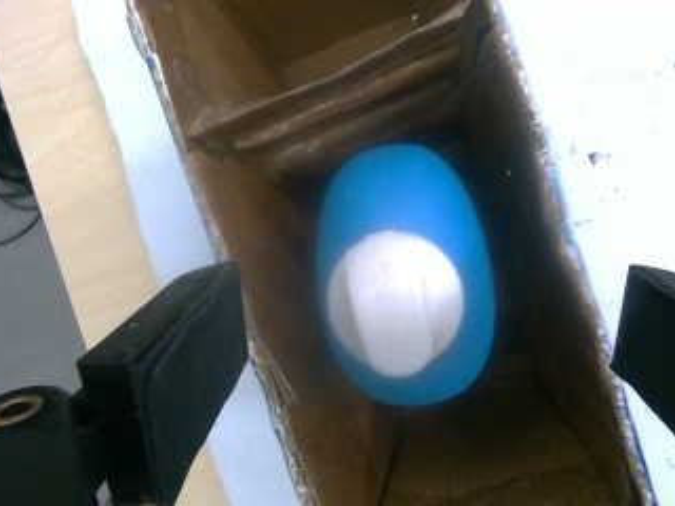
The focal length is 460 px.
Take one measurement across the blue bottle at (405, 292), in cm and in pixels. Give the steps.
Actual size ≈ 8.0 cm
Edge pixels: (395, 147), (414, 403)
Apparent size = √((414 - 395)² + (403 - 147)²) = 257 px
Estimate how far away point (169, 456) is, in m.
0.067
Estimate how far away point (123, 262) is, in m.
0.344
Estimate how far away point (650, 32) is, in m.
0.283
